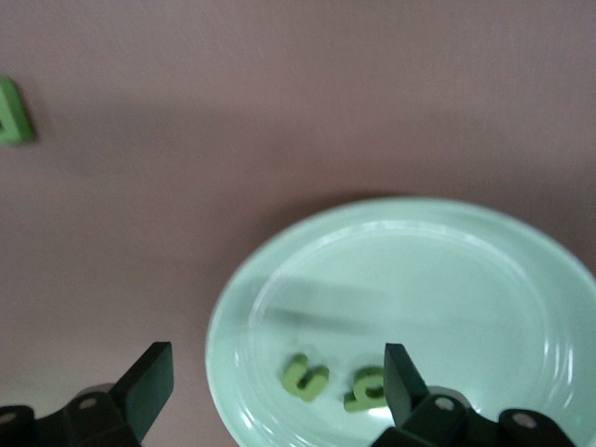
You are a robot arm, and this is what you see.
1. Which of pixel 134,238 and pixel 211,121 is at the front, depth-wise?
pixel 211,121
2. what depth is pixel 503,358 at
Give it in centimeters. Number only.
19.0
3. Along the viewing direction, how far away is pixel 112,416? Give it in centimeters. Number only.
9.7
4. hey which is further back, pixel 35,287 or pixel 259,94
pixel 35,287
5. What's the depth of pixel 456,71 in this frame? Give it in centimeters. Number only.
15.1
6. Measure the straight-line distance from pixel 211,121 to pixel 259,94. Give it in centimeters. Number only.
2.7
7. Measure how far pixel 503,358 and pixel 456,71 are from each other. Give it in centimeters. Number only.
14.8
